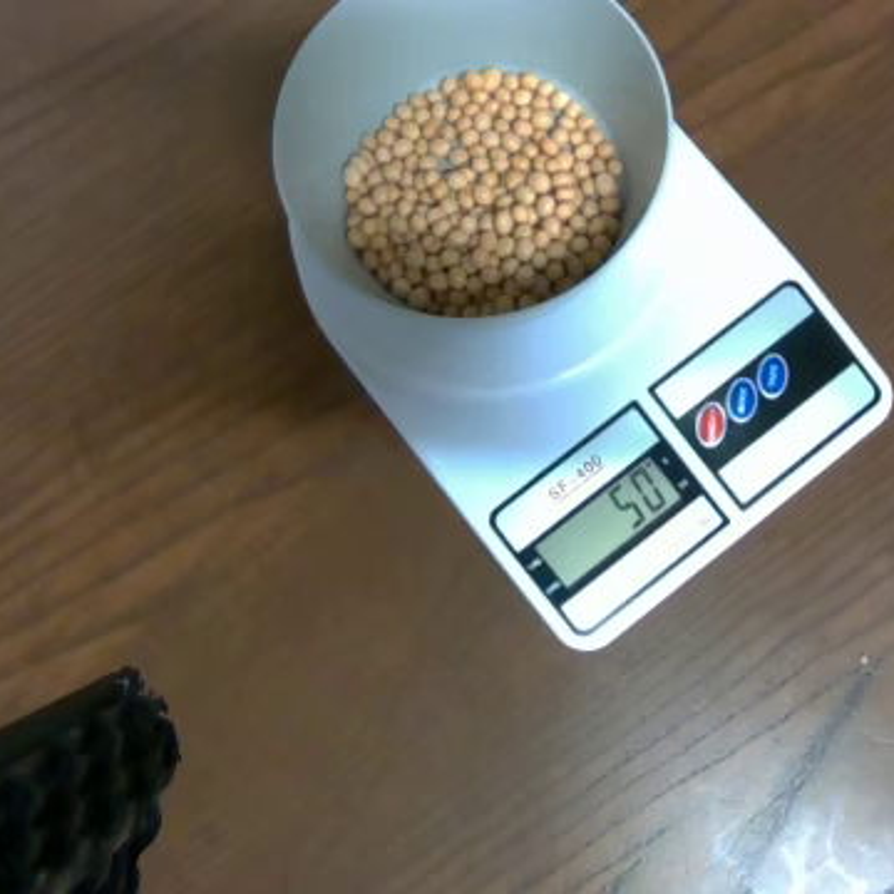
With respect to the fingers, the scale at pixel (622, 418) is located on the right.
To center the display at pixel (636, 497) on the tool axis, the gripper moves 3.0 centimeters right and 6.9 centimeters down.
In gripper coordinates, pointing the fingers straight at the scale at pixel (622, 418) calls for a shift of 2.5 centimeters right and 4.5 centimeters down.
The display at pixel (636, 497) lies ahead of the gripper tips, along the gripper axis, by 17.9 centimeters.
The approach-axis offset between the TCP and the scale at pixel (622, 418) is 19.2 centimeters.
